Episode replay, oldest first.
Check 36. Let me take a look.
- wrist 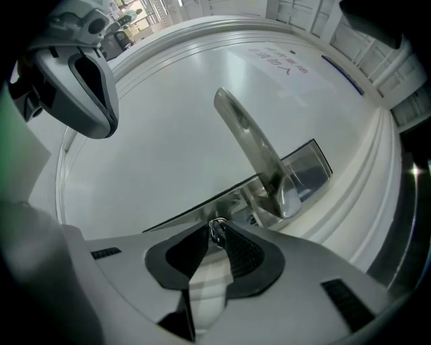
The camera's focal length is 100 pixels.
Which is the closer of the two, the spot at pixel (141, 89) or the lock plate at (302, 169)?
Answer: The lock plate at (302, 169).
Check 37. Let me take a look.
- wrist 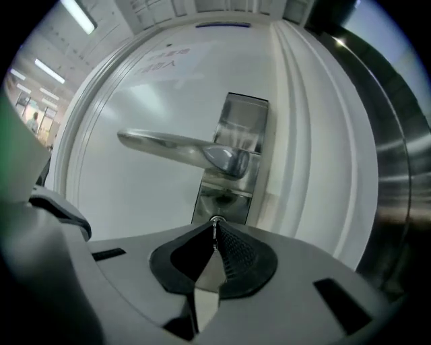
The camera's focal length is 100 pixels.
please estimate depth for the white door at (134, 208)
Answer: 139 millimetres.
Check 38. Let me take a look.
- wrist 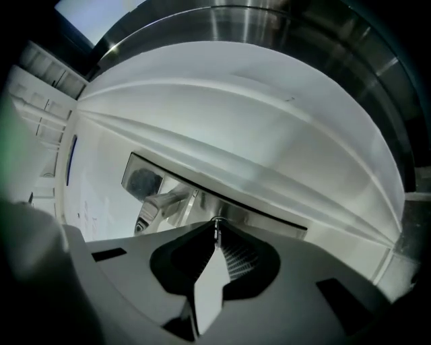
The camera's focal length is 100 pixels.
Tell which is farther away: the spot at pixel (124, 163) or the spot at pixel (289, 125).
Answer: The spot at pixel (124, 163).
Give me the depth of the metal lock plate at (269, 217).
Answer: 117 millimetres.
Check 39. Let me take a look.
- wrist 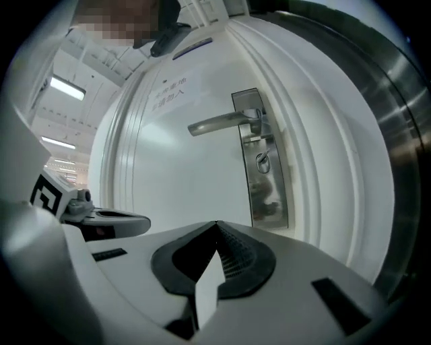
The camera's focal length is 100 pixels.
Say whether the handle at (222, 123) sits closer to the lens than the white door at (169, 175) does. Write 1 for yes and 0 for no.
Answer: 1
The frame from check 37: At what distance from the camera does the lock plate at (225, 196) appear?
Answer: 118 millimetres.
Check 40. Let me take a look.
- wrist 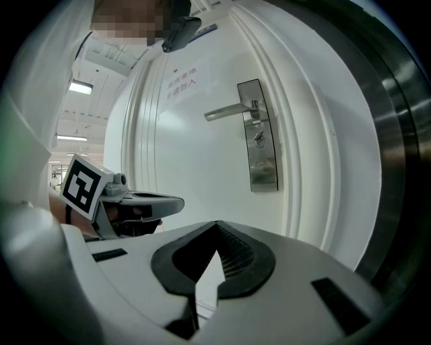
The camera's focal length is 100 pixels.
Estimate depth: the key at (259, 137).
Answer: 235 millimetres.
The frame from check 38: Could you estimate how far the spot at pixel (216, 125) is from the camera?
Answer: 103 millimetres.
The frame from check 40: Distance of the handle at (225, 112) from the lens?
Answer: 216 millimetres.
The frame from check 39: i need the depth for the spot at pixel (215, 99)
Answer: 251 millimetres.
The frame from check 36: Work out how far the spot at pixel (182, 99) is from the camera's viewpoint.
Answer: 178 millimetres.
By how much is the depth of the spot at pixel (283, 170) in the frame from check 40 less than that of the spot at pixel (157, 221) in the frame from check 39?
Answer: 59 millimetres.
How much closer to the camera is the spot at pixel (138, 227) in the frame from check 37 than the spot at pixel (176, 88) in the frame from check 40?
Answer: 253 millimetres.
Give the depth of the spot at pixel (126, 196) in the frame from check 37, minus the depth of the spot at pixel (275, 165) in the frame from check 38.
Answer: 48 millimetres.
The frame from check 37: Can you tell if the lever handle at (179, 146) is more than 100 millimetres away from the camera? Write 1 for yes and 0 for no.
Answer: 0
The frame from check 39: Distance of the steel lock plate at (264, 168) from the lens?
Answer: 177 millimetres.
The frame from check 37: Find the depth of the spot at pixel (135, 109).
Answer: 169 millimetres.
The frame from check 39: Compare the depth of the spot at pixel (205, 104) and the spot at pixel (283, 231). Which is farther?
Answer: The spot at pixel (205, 104).
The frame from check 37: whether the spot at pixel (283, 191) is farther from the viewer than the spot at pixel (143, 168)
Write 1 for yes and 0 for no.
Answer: 0
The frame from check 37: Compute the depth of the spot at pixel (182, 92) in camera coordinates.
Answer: 159 millimetres.
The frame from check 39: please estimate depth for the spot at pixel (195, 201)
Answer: 230 millimetres.
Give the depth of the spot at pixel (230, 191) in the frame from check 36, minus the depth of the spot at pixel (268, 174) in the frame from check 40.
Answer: -98 millimetres.
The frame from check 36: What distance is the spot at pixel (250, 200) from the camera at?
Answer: 121 millimetres.
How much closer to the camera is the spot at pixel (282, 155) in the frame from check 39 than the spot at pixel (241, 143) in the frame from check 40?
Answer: 91 millimetres.
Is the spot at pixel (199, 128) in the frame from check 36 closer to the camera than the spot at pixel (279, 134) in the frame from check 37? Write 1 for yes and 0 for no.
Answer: 0
